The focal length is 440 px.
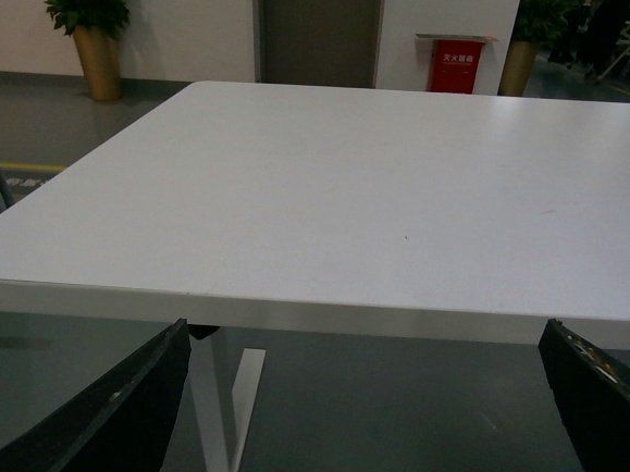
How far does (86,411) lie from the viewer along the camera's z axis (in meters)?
0.070

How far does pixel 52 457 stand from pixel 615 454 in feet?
0.305

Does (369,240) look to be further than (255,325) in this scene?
Yes

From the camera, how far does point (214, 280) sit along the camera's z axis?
28.7 cm

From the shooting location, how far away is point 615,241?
13.95 inches

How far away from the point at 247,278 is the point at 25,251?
0.166m

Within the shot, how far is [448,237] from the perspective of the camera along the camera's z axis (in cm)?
34.8

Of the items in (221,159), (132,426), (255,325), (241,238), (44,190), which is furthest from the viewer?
(221,159)

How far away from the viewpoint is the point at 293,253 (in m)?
0.319

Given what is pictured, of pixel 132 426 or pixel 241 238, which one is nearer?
pixel 132 426

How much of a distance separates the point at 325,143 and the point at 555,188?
268 mm

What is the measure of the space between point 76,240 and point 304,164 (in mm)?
241

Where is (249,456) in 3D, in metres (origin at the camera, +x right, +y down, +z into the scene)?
(-0.139, 0.468, 0.905)

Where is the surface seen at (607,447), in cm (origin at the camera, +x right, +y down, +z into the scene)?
(5.4, 3.9, 7.7)

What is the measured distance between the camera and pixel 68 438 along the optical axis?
6.4 cm

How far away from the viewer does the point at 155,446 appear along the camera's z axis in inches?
3.31

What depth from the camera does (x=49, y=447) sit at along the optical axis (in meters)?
0.063

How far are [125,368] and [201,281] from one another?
0.209m

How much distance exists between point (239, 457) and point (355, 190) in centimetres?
72.5

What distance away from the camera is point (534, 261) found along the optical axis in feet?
1.055

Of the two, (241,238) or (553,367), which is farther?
(241,238)

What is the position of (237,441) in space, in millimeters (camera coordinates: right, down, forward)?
(-163, 433, 901)

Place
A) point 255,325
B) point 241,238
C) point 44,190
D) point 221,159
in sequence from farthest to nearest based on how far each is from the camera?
1. point 221,159
2. point 44,190
3. point 241,238
4. point 255,325
